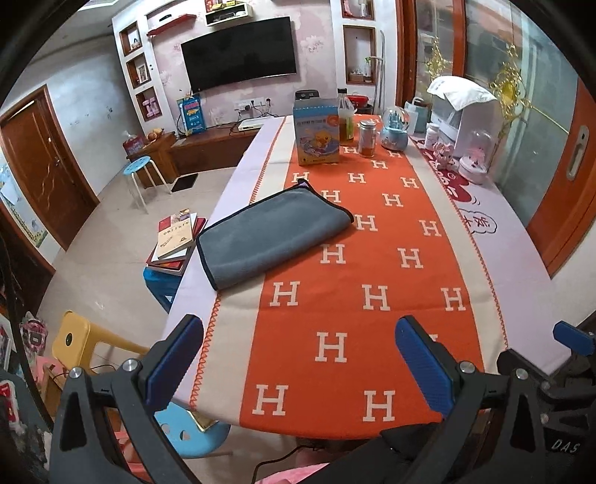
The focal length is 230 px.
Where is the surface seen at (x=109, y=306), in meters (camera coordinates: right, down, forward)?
(-1.398, 0.403, 1.251)

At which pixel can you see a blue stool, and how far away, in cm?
(162, 283), 76.4 cm

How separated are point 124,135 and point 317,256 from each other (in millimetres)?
2720

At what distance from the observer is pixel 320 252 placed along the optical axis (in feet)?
1.39

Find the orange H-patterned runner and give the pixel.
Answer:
[373, 276]

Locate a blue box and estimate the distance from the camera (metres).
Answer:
[317,134], 0.557 metres

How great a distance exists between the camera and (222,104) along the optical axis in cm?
196.6

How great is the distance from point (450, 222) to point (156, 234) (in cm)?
197.8

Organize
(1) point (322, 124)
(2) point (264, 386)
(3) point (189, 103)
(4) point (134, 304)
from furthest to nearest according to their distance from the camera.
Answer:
(3) point (189, 103) > (4) point (134, 304) > (1) point (322, 124) > (2) point (264, 386)

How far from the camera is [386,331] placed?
1.032ft

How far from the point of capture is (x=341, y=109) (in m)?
0.60

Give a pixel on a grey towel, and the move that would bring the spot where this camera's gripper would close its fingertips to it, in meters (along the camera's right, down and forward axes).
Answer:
[268,235], offset (-0.054, -0.070, 0.315)

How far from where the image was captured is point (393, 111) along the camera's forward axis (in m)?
0.59

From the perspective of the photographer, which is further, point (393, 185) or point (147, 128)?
point (147, 128)

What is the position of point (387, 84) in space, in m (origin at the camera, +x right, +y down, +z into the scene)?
(0.816, -1.515, 1.527)

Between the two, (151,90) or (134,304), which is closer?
(134,304)

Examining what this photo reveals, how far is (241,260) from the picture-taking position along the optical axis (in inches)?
15.94

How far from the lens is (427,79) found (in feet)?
3.32

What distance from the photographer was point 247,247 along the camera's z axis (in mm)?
431

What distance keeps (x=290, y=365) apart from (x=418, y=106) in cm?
97.9

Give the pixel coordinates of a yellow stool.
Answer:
(82, 343)

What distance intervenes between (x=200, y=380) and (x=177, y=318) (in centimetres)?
12.6
